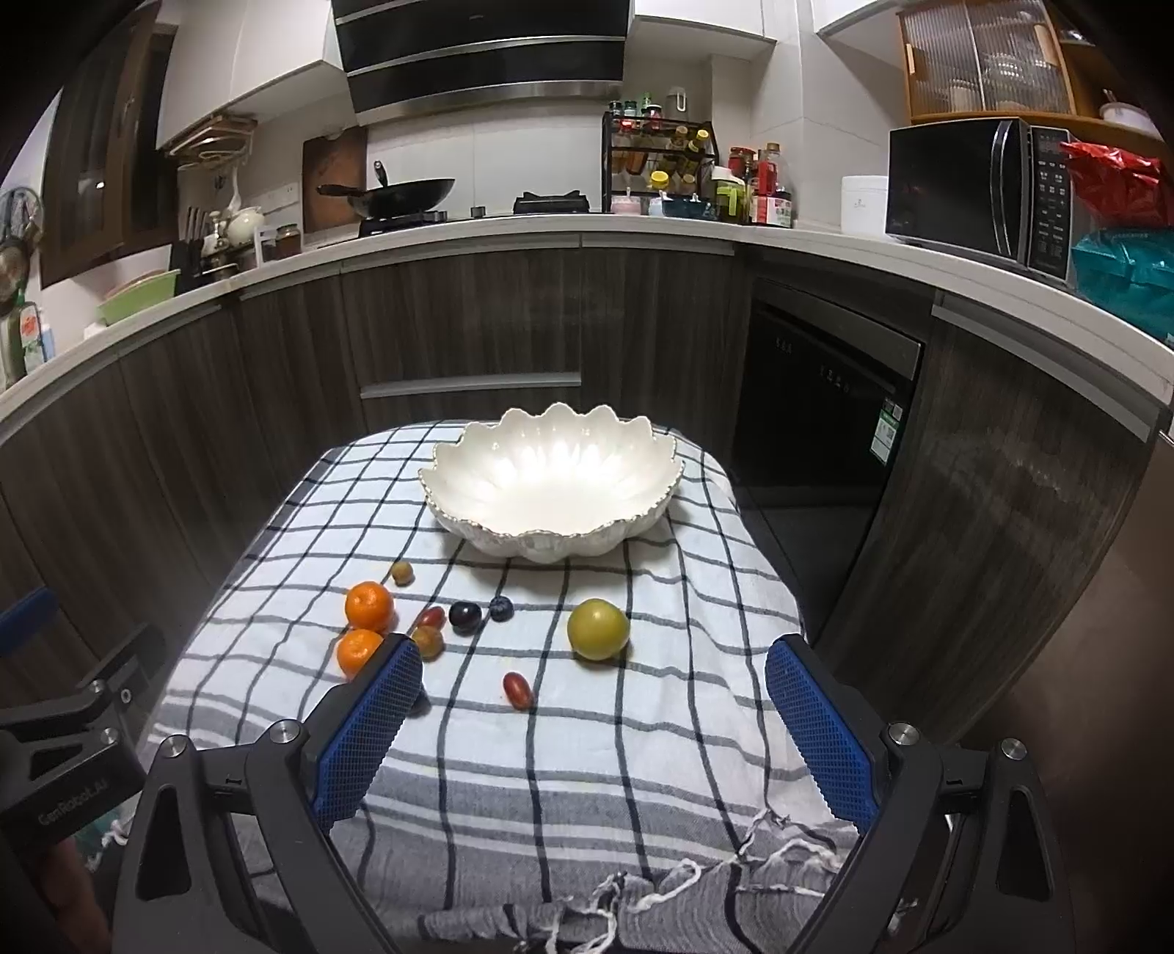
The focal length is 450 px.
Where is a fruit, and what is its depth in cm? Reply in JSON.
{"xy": [596, 627], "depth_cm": 32.5}
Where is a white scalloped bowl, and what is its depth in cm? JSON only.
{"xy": [556, 485], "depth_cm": 55.2}
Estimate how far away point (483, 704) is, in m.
0.307
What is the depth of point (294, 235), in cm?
115.6
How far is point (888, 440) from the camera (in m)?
0.508
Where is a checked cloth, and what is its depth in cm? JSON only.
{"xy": [654, 809], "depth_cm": 23.2}
